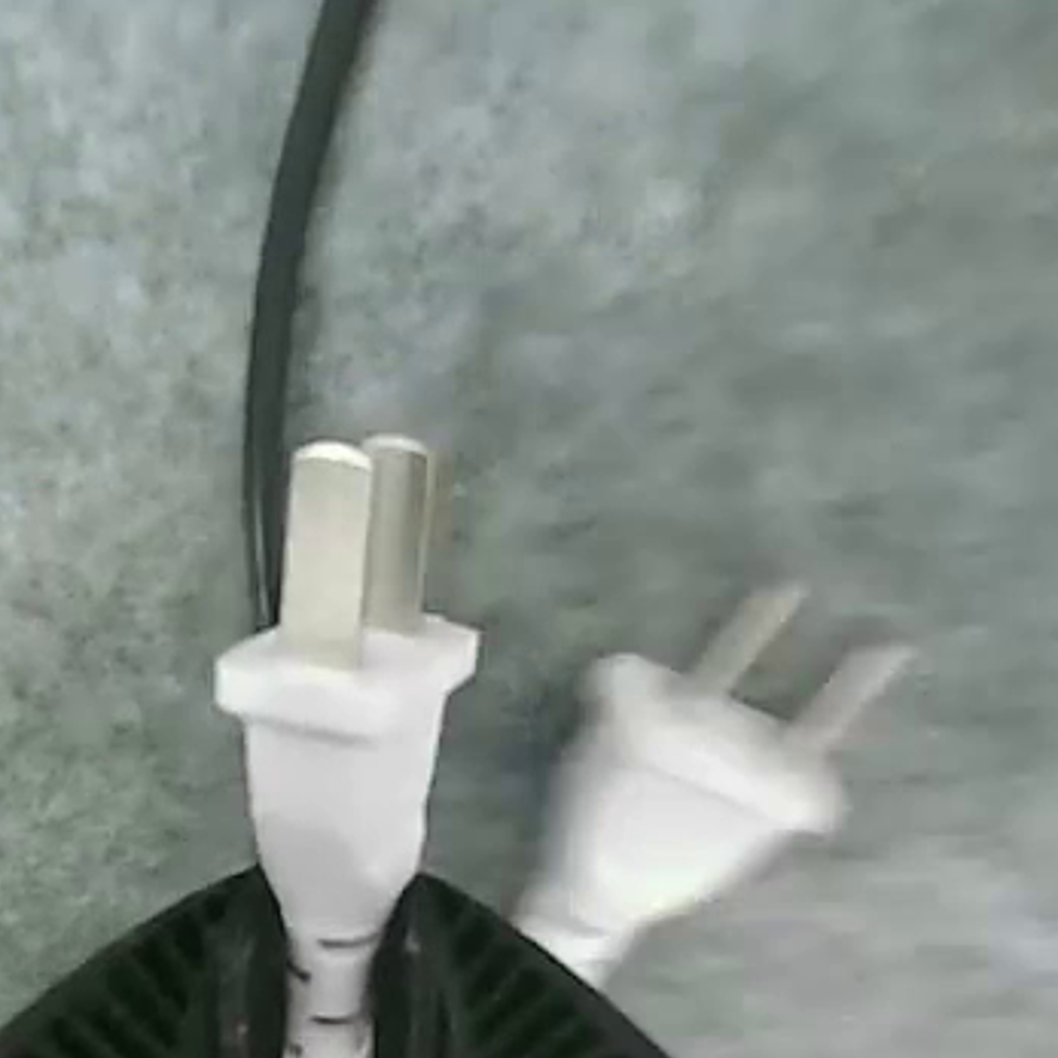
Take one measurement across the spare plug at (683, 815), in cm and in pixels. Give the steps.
Actual size ≈ 4.6 cm
Edge pixels: (621, 962), (781, 589)
Size in pixels = √((781 - 621)² + (962 - 589)²) = 406 px
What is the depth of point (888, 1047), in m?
0.166
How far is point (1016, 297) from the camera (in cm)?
13.6
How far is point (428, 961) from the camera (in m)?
0.120
